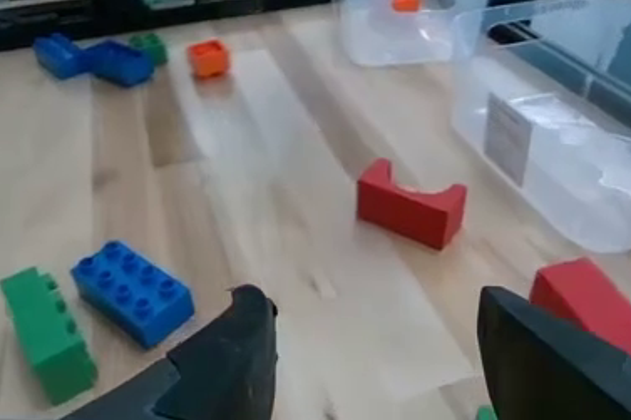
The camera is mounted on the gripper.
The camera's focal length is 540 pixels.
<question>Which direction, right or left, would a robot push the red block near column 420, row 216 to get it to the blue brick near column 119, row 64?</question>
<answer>left</answer>
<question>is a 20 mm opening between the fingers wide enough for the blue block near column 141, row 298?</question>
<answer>no</answer>
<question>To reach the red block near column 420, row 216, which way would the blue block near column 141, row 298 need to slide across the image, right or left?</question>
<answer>right</answer>
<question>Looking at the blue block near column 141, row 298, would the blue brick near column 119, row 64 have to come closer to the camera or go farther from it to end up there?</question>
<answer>closer</answer>
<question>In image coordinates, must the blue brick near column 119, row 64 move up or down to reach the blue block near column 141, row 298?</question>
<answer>down</answer>
